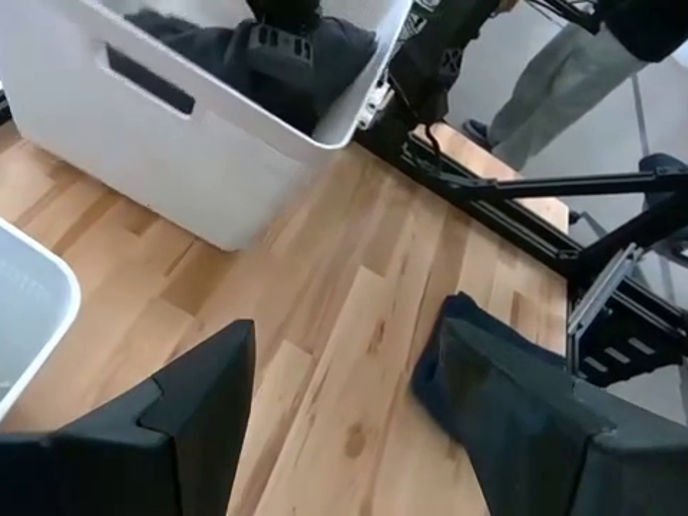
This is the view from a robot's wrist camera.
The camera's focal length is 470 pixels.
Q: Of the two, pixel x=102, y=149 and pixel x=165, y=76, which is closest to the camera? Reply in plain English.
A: That's pixel x=165, y=76.
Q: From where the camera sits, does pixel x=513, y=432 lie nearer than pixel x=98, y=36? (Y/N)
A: Y
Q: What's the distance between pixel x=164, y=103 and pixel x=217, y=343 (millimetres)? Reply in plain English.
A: About 308 mm, straight-line.
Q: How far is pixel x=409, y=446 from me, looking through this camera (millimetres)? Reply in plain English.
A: Pixel x=409, y=446 sits about 478 mm away.
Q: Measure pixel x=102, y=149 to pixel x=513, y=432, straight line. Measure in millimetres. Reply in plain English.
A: That's roughly 443 mm.
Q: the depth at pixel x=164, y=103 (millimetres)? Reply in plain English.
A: Its depth is about 343 mm.
